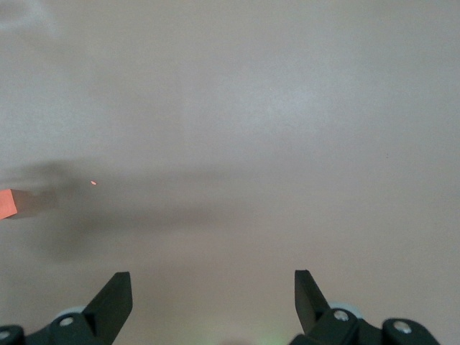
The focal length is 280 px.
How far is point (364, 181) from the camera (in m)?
0.650
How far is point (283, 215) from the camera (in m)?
0.670
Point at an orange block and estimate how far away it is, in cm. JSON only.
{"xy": [8, 210], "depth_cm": 68.3}
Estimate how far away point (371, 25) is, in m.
0.595
